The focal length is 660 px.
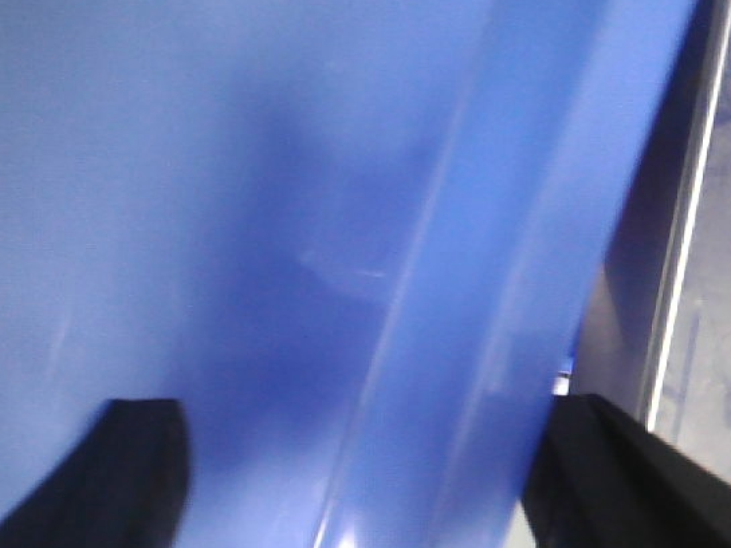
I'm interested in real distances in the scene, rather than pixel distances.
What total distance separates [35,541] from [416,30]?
0.422 feet

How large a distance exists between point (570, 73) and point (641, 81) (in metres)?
0.015

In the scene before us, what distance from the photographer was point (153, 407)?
0.103m

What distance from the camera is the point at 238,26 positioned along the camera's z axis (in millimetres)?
156

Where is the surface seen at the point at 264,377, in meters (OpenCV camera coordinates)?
(-0.024, 0.025, 0.161)

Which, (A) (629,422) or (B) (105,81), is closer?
(A) (629,422)

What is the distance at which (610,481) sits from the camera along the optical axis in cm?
9.0

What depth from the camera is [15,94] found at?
156 millimetres

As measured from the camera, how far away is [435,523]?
0.347 ft

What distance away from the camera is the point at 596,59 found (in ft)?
0.391

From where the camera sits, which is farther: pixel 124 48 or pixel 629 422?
pixel 124 48

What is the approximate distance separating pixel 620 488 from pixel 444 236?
0.073 m

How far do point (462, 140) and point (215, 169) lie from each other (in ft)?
0.194

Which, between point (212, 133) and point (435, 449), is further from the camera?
point (212, 133)

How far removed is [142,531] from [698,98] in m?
0.161

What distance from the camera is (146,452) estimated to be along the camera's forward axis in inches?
3.67

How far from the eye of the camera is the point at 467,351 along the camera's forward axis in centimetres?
12.1

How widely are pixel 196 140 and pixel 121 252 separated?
0.032 m

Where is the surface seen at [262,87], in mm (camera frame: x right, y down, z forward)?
(-25, -44, 156)

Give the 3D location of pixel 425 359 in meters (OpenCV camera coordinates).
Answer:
(0.012, 0.018, 0.137)

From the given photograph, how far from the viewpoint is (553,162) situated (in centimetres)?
11.8
